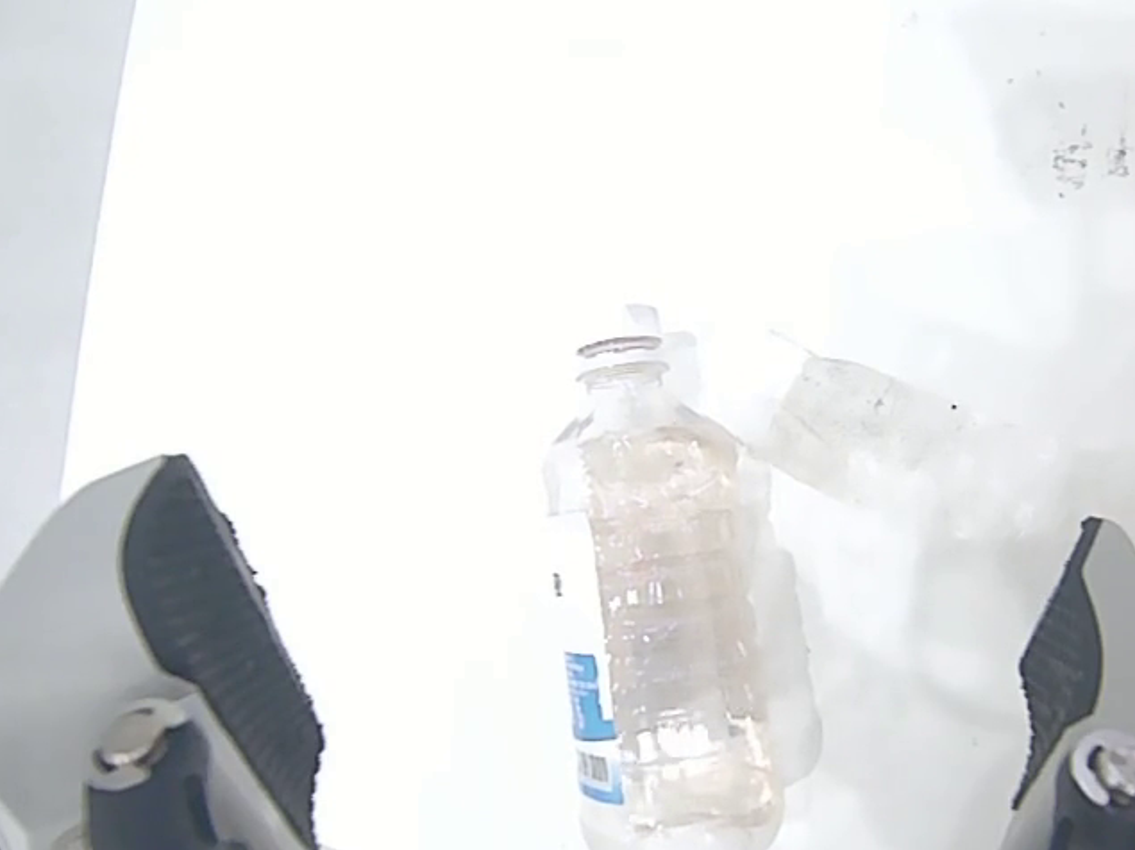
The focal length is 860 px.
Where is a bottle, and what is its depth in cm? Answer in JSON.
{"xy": [644, 488], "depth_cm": 26.7}
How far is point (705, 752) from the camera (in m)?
0.262
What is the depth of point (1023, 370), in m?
0.286
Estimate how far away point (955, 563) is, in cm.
29.3
